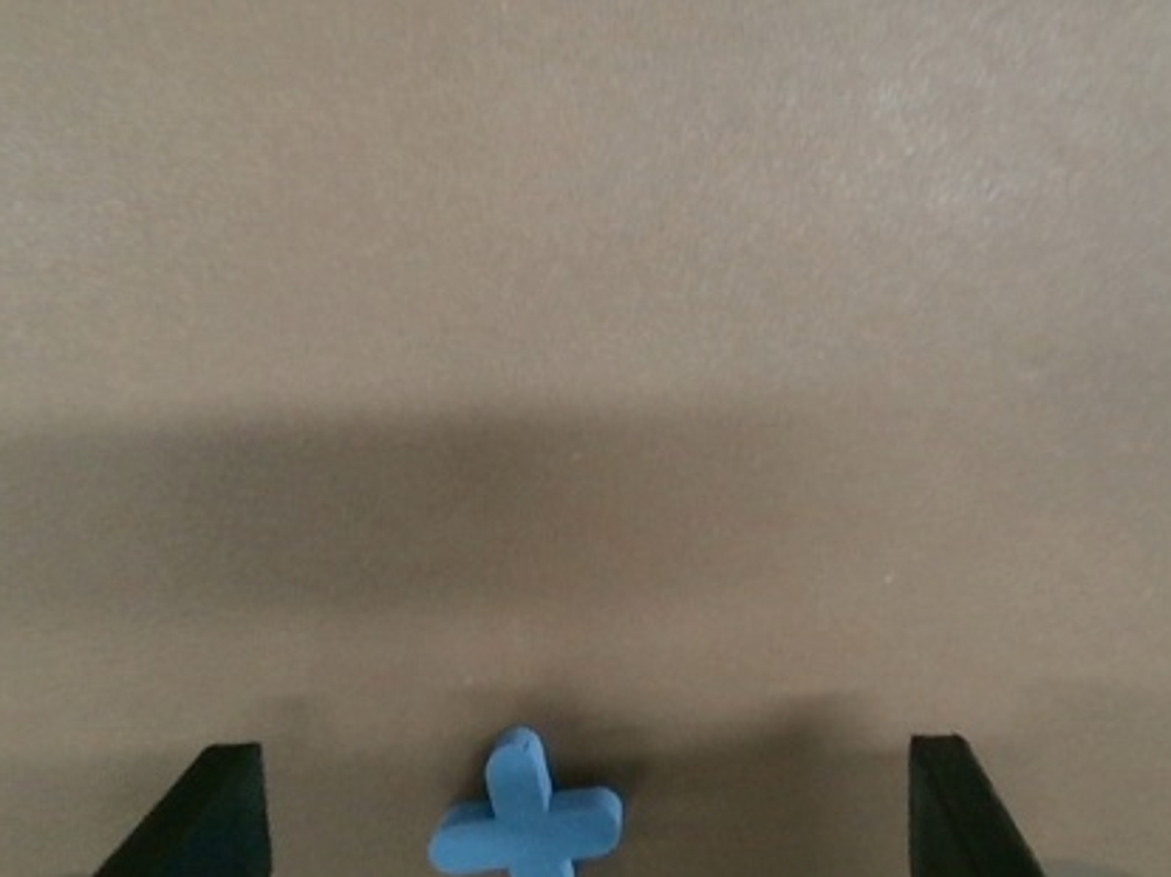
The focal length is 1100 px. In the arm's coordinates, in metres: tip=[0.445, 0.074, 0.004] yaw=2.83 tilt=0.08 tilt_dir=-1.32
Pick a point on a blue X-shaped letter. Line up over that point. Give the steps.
Blue X-shaped letter: pixel (527, 824)
Where the gripper would land: (595, 732)
Error right in the picture ~ -0.010 m
Error up in the picture ~ -0.012 m
Picture right, in the arm's axes = (cos(yaw), sin(yaw)) = (cos(2.83), sin(2.83)) = (-0.952, 0.307)
Picture up, in the arm's axes = (-sin(yaw), cos(yaw)) = (-0.307, -0.952)
Move = error right * picture right + error up * picture up = -0.010 * (-0.952, 0.307) + (-0.012) * (-0.307, -0.952) = (0.013, 0.008) m
Goal = tip + move = (0.445, 0.074) + (0.013, 0.008) = (0.458, 0.082) m
Length of the move = sqrt(0.013**2 + 0.008**2) = 0.015 m
Lined up already (within 0.02 m)? 0.015 < 0.02, so yes
